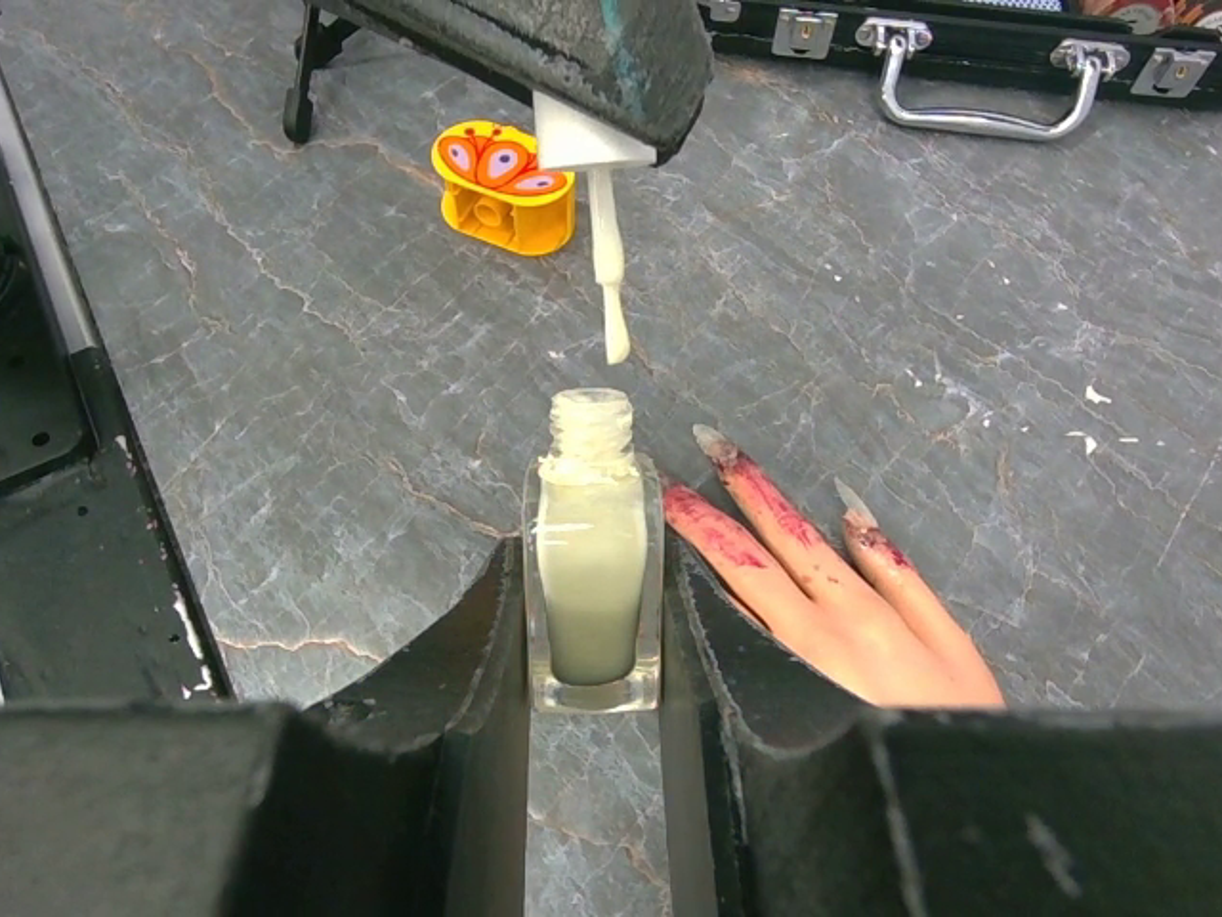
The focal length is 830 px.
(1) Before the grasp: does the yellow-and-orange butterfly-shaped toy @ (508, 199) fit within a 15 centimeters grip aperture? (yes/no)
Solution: yes
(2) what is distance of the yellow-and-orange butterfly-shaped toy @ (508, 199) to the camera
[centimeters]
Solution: about 34.0 centimeters
